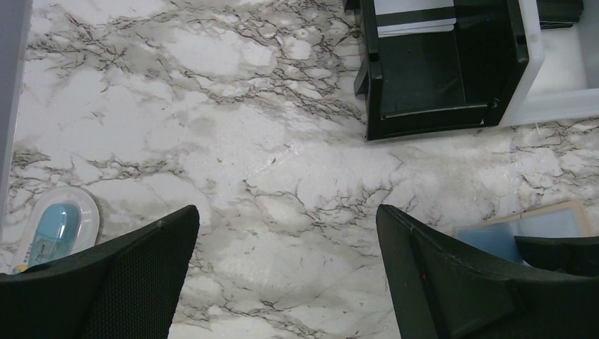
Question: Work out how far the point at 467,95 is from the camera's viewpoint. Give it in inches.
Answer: About 11.9 in

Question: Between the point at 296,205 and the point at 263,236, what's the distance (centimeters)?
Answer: About 4.5 cm

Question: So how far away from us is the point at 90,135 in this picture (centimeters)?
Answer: About 31.5 cm

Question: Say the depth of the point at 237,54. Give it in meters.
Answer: About 0.316 m

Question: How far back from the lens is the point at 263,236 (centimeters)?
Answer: About 30.4 cm

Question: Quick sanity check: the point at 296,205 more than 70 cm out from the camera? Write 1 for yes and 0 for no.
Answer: 0

